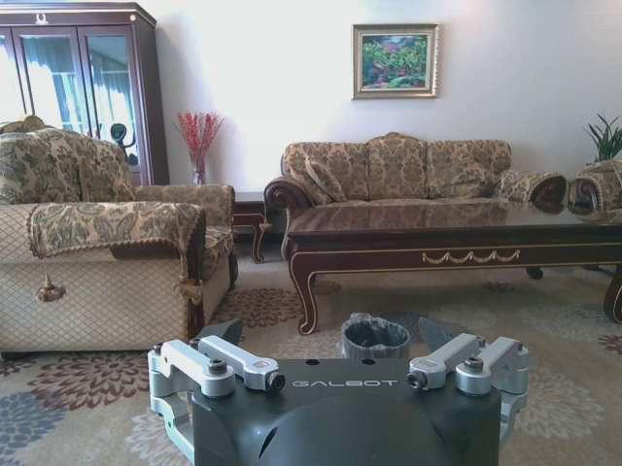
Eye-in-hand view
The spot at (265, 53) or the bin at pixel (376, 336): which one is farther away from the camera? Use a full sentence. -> Of the two, the spot at (265, 53) and the bin at pixel (376, 336), the farther is the spot at (265, 53).
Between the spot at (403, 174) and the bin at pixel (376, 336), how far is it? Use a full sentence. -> The Euclidean distance from the bin at pixel (376, 336) to the spot at (403, 174) measures 7.6 feet.
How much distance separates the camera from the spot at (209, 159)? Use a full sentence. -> In camera coordinates, the spot at (209, 159) has a depth of 12.0 feet.
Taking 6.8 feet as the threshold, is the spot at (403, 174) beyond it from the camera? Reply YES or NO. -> YES
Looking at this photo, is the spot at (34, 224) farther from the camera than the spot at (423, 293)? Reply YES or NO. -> NO
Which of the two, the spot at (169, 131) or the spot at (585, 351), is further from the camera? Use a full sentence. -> Of the spot at (169, 131) and the spot at (585, 351), the one with the larger depth is the spot at (169, 131).
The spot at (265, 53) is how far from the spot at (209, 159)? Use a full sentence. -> The spot at (209, 159) and the spot at (265, 53) sit about 3.6 feet from each other.
